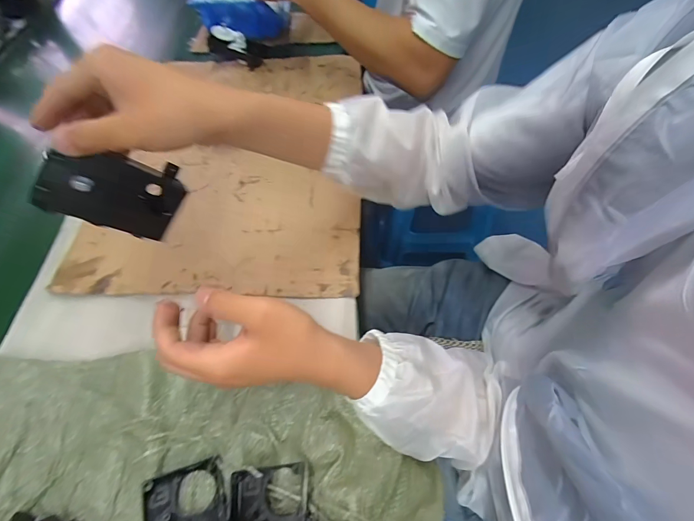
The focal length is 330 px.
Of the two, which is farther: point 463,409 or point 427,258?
point 427,258

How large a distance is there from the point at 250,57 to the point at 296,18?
16.2cm

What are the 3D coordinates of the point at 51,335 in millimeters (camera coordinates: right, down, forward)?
(-350, 88, 397)

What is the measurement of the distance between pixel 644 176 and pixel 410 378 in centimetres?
23.1

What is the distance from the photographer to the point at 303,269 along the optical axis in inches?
16.28

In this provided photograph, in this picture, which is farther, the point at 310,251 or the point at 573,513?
the point at 310,251

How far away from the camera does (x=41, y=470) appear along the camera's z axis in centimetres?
31.9

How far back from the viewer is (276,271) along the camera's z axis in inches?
16.33

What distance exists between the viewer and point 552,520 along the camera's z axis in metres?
0.212

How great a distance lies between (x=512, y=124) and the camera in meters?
0.294

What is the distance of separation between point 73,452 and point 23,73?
3.753 feet

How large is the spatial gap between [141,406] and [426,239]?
92.6 centimetres

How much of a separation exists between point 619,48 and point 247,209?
0.412 metres

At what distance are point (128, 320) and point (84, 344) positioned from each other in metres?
0.052

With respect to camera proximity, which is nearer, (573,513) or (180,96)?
(573,513)

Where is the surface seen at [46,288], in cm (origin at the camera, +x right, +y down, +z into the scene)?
(-36.8, 3.3, 40.9)

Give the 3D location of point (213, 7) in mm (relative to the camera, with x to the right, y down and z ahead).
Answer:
(-275, -521, 673)

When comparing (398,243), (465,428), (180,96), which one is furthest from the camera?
(398,243)

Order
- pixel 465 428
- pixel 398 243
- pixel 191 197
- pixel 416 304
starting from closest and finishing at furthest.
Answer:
pixel 465 428
pixel 191 197
pixel 416 304
pixel 398 243

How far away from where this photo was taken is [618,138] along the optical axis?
0.222 meters

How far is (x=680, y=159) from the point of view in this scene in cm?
19.4

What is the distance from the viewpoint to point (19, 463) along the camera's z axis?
319 mm

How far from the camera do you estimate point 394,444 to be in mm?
311
